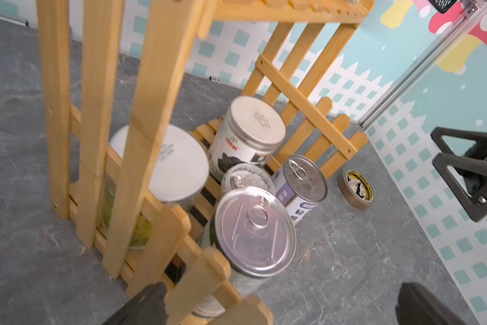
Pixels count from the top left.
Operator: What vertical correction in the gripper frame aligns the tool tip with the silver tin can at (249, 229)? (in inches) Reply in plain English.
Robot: In the end effector's frame, the vertical correction needed to align with the silver tin can at (249, 229) is 2.1 in down.
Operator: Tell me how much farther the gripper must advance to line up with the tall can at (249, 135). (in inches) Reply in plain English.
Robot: The remaining forward travel before the fingers are even with the tall can at (249, 135) is 8.8 in.
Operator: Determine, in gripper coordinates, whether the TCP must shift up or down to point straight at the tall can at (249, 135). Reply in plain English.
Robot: For pointing at the tall can at (249, 135), the required vertical shift in the gripper's own frame is down.
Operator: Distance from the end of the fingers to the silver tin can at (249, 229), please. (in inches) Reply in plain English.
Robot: Right now, the silver tin can at (249, 229) is 4.5 in from the gripper tips.
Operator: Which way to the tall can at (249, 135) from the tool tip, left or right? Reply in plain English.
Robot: For alignment with the tall can at (249, 135), the direction of travel is left.
